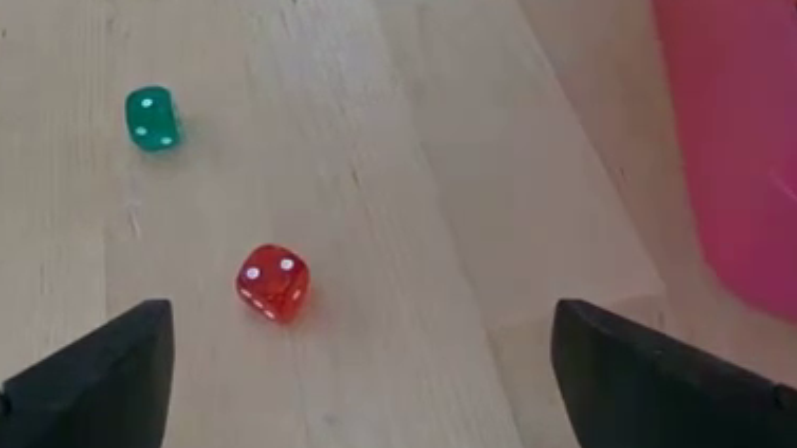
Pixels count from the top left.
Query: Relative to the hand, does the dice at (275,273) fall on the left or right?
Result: Left
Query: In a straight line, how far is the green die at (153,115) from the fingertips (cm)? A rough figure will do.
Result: 12cm
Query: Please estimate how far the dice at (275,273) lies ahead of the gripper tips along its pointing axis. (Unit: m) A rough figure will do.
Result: 0.06m
